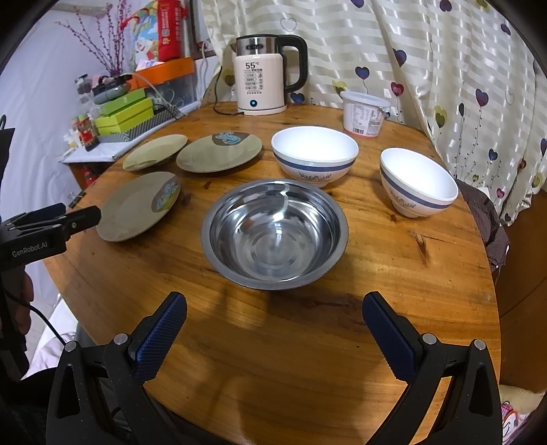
Query: The white plastic tub near (363, 110) is where the shiny stainless-steel bowl near (272, 233) needs to go. Does it have to move closer to the camera or farther from the camera? Answer in JSON.
Result: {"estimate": "farther"}
Query: Answer down or up: on screen, which way is the white electric kettle from the shiny stainless-steel bowl near (272, 233)? Answer in JSON.
Result: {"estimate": "up"}
Query: Reply with right or left: which side of the plain beige plate near (141, 201) is the white electric kettle on in the image? Answer in JSON.
Result: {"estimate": "right"}
Query: Looking at the white electric kettle, would the shiny stainless-steel bowl near (272, 233) have to come closer to the camera or go farther from it to end up there? Answer in JSON.
Result: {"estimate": "farther"}
Query: I need to know whether the shiny stainless-steel bowl near (272, 233) is narrow enough for fingers that open to 30cm. Is it? Answer in JSON.
Result: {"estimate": true}
